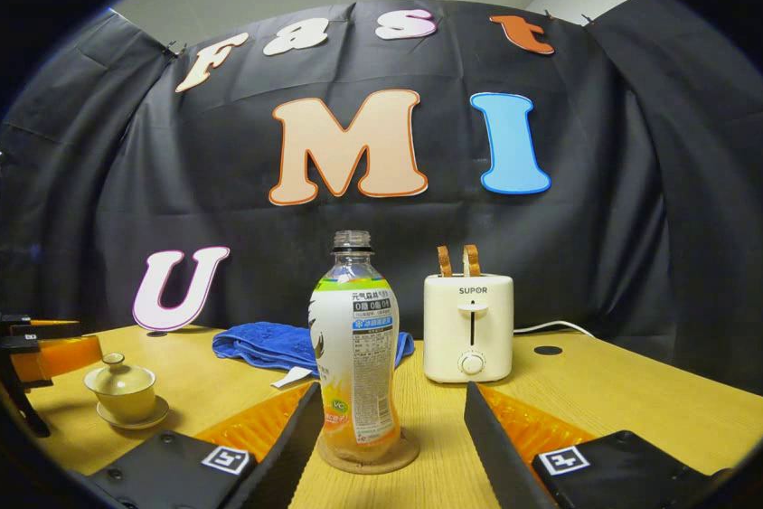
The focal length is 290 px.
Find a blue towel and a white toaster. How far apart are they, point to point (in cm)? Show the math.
Blue towel: pixel (268, 344), depth ~ 53.2 cm
White toaster: pixel (466, 300), depth ~ 36.8 cm
Offset across the image ~ 37.9 cm
Depth offset = 53.2 - 36.8 = 16.4 cm
Straight-line distance = sqrt(offset across the image**2 + depth offset**2) = sqrt(37.9**2 + 16.4**2) = 41.3 cm
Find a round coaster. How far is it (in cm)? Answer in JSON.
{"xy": [401, 454], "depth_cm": 21.1}
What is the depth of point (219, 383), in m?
0.366
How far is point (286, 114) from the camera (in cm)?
67.5
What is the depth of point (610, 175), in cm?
64.4
